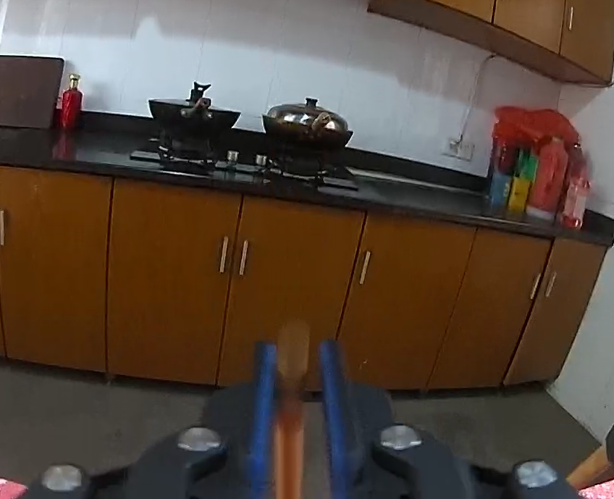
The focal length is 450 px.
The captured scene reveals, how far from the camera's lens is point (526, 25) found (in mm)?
1456

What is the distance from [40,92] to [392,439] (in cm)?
187.0

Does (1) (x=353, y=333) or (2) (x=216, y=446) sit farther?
(1) (x=353, y=333)

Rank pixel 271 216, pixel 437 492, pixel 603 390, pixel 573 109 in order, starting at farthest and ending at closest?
pixel 573 109 > pixel 603 390 > pixel 271 216 > pixel 437 492

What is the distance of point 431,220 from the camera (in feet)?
4.629

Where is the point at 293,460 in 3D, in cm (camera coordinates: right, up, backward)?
(-0.3, -5.7, -11.1)

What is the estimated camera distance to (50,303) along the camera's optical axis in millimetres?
1240

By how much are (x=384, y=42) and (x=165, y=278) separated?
131.7 centimetres

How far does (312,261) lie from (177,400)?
665 millimetres

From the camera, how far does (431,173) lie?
1958 millimetres

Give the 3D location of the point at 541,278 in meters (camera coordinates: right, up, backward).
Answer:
(0.929, -0.116, -1.590)

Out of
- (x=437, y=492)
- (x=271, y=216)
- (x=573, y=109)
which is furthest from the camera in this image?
(x=573, y=109)

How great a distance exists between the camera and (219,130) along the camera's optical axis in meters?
1.402

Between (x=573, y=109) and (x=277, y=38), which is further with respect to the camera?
(x=573, y=109)

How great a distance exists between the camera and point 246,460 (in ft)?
0.236

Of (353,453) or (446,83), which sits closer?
(353,453)

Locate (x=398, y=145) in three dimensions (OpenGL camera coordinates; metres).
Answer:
(0.406, 0.460, -1.902)

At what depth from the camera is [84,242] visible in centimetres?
120.4

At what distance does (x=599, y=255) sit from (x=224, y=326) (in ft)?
5.164

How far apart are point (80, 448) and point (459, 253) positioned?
137.1 centimetres

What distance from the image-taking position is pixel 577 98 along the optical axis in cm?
186.0

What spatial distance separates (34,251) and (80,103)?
0.672 meters

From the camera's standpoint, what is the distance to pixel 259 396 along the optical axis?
0.295 ft
